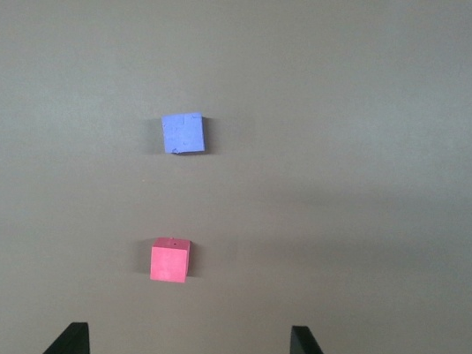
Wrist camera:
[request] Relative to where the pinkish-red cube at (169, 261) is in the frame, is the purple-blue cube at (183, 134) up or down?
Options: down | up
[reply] up
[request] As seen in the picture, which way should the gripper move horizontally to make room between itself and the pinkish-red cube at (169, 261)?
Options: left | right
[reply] right
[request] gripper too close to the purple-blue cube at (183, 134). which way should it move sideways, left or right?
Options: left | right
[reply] right
